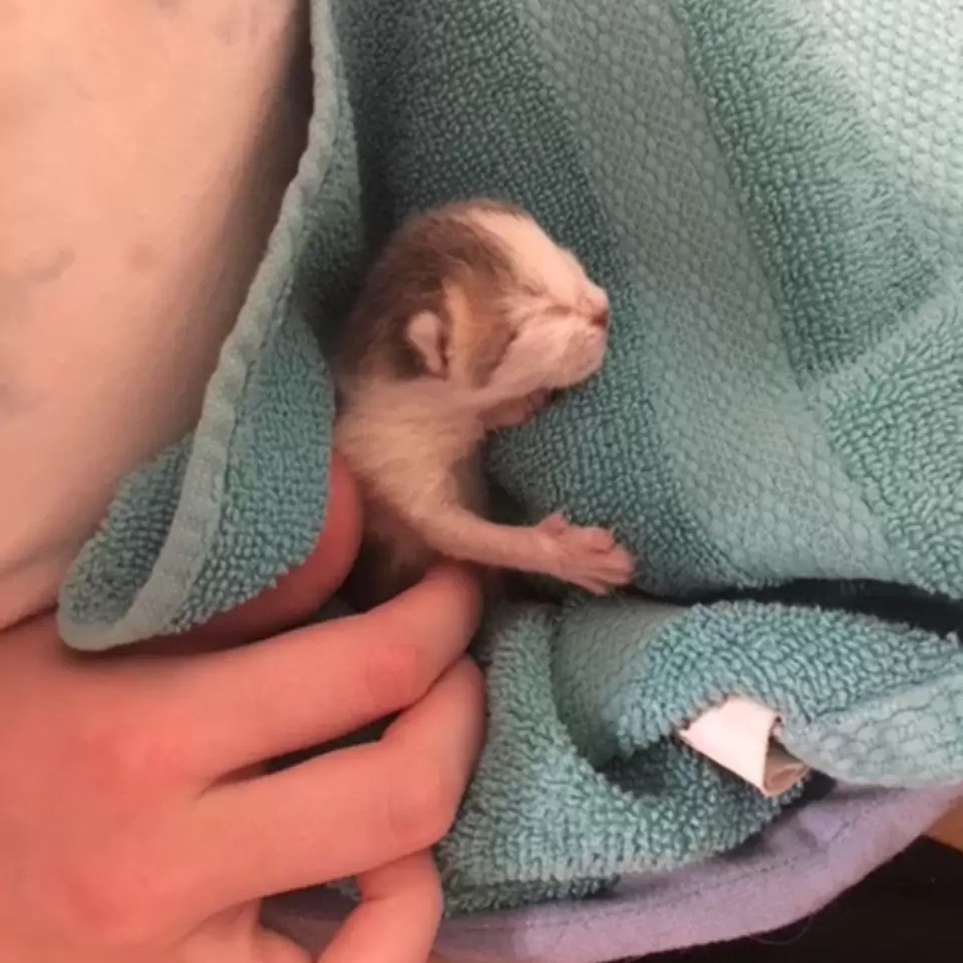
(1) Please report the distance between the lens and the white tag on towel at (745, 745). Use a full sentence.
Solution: Along the camera's viewing axis, the white tag on towel at (745, 745) is 31 cm out.
